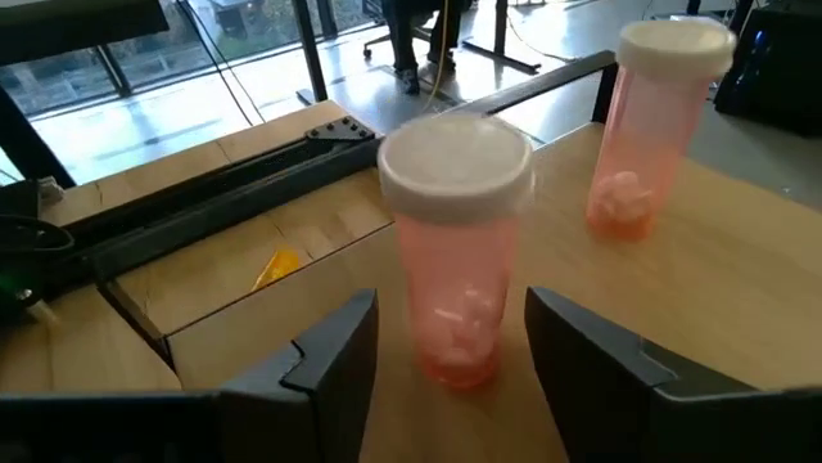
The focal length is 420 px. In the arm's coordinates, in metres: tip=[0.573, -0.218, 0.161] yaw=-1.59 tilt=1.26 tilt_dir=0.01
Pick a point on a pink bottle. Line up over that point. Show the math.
Pink bottle: pixel (455, 158)
Spot straight below the gripper: (459, 303)
Gap right in the picture ≈ 0.000 m
Gap up in the picture ≈ -0.011 m, ignoring height (the point only appears above the landing spot because of the viewpoint)
Picture right, in the arm's axes = (cos(yaw), sin(yaw)) = (cos(-1.59), sin(-1.59)) = (-0.019, -1.000)
Picture up, in the arm's axes = (-sin(yaw), cos(yaw)) = (1.000, -0.019)
Move = gap right × picture right + gap up × picture up = 0.000 × (-0.019, -1.000) + (-0.011) × (1.000, -0.019) = (-0.011, 0.000) m
Target = tip + move = (0.573, -0.218) + (-0.011, 0.000) = (0.562, -0.218) m
Distance to move = √((-0.011)² + 0.000²) = 0.011 m
Lined up before the move (within 0.02 m)? 0.011 < 0.02, so yes
